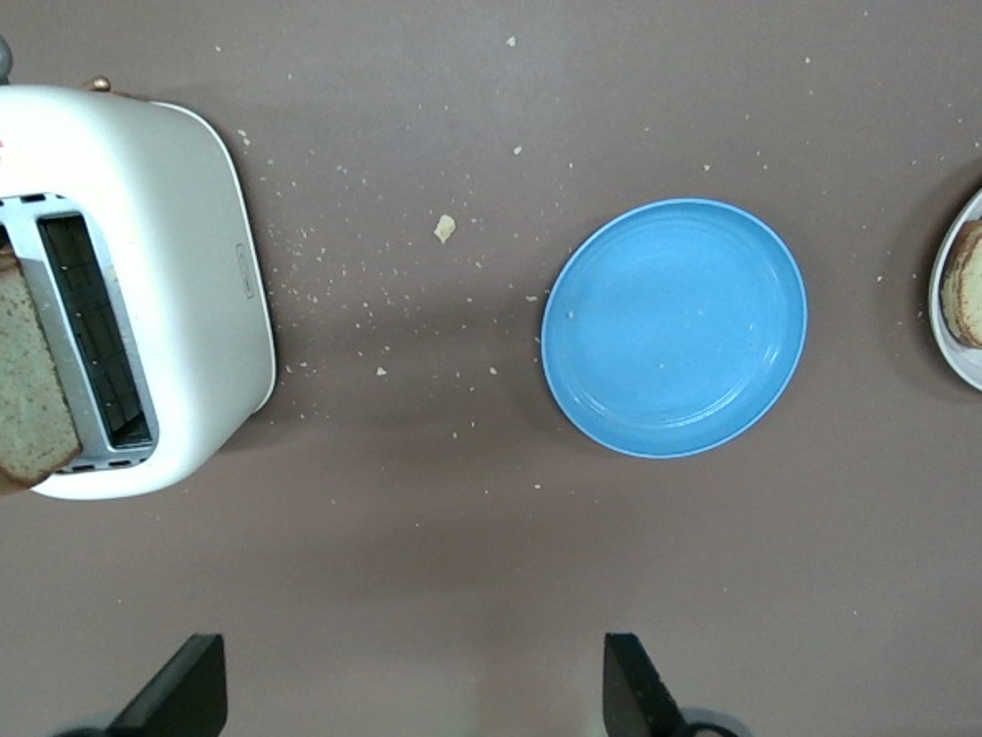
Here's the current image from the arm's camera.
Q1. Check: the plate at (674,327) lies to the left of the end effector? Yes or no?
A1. No

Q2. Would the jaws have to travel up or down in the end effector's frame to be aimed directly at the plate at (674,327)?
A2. Up

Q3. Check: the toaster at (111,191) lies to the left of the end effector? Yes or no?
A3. Yes

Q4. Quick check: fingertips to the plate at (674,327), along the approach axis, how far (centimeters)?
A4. 34 centimeters

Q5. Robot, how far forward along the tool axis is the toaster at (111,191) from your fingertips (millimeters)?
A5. 165 millimeters

